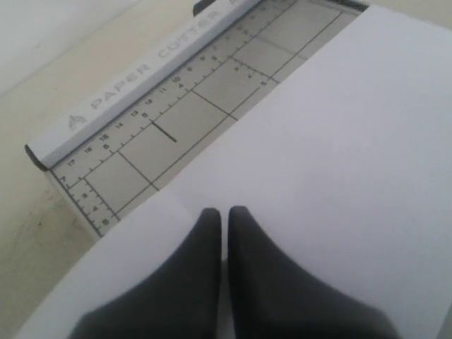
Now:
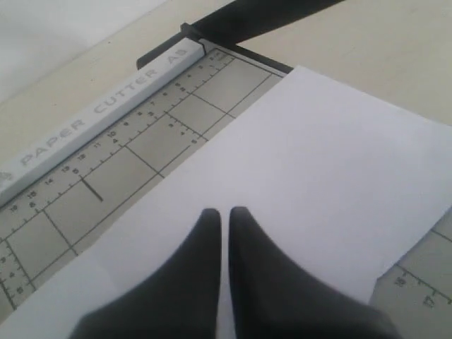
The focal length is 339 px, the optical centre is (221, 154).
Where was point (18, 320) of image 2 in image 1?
[106, 250]
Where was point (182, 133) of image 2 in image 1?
[249, 76]
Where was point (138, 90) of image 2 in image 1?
[201, 32]
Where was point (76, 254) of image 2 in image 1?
[156, 191]
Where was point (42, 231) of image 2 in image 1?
[120, 170]
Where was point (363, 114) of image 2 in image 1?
[450, 49]
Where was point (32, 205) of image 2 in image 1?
[105, 146]
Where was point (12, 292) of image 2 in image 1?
[98, 223]
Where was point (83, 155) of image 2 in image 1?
[150, 100]
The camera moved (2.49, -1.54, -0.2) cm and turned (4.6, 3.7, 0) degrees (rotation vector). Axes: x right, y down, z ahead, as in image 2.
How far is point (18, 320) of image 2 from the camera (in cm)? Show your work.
Same point in image 1: (106, 250)
Lens distortion: small
Without the rotation = (106, 250) rotated by (-4.6, -3.7, 0) degrees = (77, 283)
Shift in x = 77 - 18 = 59 px
Pixels from centre = 77 - 221 = -144 px
Depth = (focal length · move right - pixels from centre · move ahead) / shift = (339 · 2.49 - (-144) · (-0.2)) / 59 = (844.11 - 28.8) / 59 = 815.31 / 59 = 13.8 cm
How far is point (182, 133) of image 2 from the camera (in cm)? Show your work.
Same point in image 1: (249, 76)
Lens distortion: small
Without the rotation = (249, 76) rotated by (-4.6, -3.7, 0) degrees = (227, 104)
Shift in x = 227 - 182 = 45 px
Pixels from centre = 227 - 221 = 6 px
Depth = (focal length · move right - pixels from centre · move ahead) / shift = (339 · 2.49 - 6 · (-0.2)) / 45 = (844.11 - (-1.2)) / 45 = 845.31 / 45 = 18.8 cm
